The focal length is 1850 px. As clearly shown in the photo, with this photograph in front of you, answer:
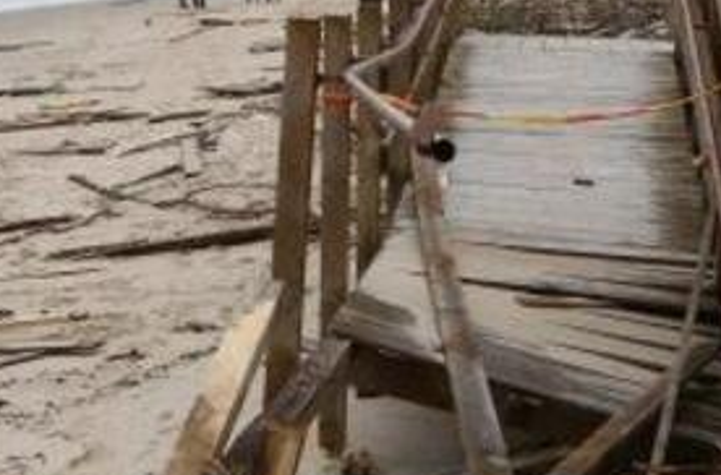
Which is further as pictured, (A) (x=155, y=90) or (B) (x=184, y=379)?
(A) (x=155, y=90)

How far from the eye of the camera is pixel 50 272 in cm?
1198

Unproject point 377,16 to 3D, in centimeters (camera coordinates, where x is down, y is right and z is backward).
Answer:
(-96, 7, -801)

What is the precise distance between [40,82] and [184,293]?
1128 centimetres

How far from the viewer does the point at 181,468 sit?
515 cm

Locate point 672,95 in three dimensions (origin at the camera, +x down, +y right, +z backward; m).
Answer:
(-0.89, 1.94, -11.51)

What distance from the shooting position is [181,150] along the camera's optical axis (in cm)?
1557

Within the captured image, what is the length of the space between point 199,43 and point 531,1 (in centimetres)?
727

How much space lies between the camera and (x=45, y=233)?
1324 centimetres

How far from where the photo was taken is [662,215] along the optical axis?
29.5ft

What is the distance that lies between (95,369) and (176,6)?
26.4m

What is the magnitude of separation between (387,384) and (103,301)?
4.44 metres

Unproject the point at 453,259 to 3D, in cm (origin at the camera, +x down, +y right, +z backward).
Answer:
(9, 38, -749)

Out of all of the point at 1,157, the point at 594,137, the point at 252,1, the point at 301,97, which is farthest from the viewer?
the point at 252,1

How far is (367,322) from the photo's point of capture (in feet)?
22.9

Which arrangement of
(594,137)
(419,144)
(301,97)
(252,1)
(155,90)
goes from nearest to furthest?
(419,144)
(301,97)
(594,137)
(155,90)
(252,1)

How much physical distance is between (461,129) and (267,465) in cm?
533

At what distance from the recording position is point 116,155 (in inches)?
628

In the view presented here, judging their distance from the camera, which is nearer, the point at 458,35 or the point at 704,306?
the point at 704,306

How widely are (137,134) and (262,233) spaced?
4974 millimetres

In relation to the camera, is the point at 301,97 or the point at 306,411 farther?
the point at 301,97

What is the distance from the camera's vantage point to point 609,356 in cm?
703

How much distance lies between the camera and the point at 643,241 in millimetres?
8557
